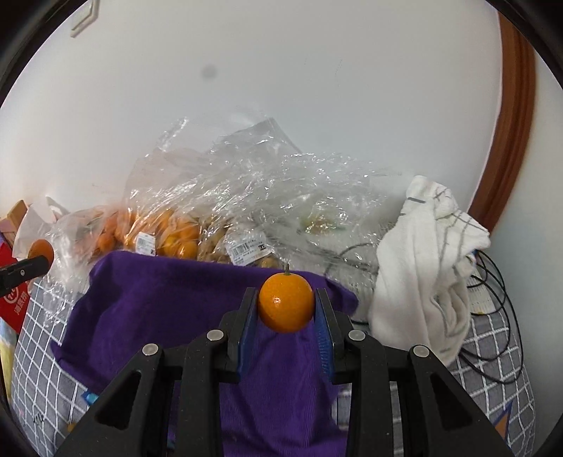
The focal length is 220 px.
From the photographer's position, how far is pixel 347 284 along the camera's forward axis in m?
0.267

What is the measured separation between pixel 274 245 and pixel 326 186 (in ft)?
0.348

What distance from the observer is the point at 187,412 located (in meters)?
0.039

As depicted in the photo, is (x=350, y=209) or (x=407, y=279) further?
(x=350, y=209)

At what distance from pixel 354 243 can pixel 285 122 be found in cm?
20.4

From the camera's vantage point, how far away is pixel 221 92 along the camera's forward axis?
252mm

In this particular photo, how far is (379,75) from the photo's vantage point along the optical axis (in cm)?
22.2

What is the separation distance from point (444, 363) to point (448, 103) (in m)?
0.373

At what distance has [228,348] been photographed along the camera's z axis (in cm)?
7.1

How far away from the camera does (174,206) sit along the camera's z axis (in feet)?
1.053

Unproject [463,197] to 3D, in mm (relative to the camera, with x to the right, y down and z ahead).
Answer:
(370, -88, 333)

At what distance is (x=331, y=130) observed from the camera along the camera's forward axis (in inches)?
11.34

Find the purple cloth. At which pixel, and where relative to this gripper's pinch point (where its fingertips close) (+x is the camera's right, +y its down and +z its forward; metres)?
[158, 302], offset (-0.172, 0.049, 0.118)

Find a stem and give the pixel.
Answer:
[287, 269]

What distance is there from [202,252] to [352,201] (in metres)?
0.225

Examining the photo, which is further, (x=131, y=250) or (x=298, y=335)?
(x=131, y=250)

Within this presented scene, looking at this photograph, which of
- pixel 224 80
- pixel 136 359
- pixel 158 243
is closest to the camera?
pixel 136 359

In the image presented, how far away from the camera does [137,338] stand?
206mm

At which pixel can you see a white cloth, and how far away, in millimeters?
[429, 267], 180 millimeters

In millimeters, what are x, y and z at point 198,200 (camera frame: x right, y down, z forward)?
(-136, -60, 319)
